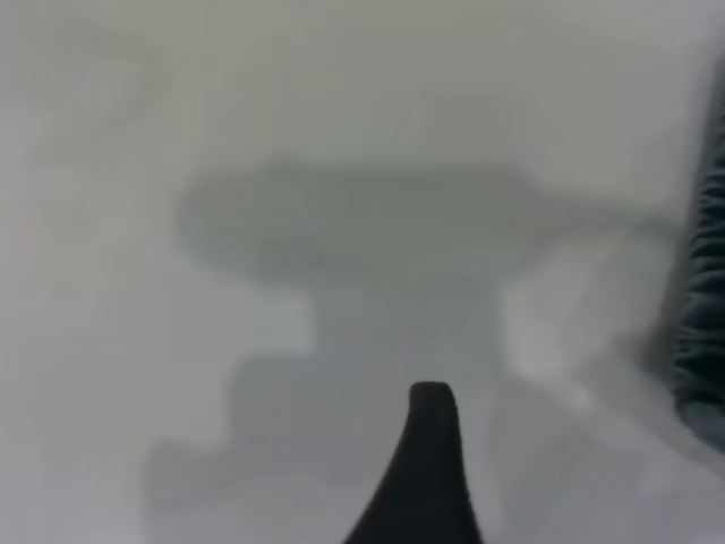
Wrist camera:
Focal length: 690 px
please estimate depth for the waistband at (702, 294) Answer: 18.2cm.
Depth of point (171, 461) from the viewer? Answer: 16.9cm.
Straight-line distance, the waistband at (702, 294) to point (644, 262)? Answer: 1.7cm.
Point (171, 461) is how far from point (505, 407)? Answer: 8.4cm.
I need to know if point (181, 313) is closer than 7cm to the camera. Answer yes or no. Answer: No.
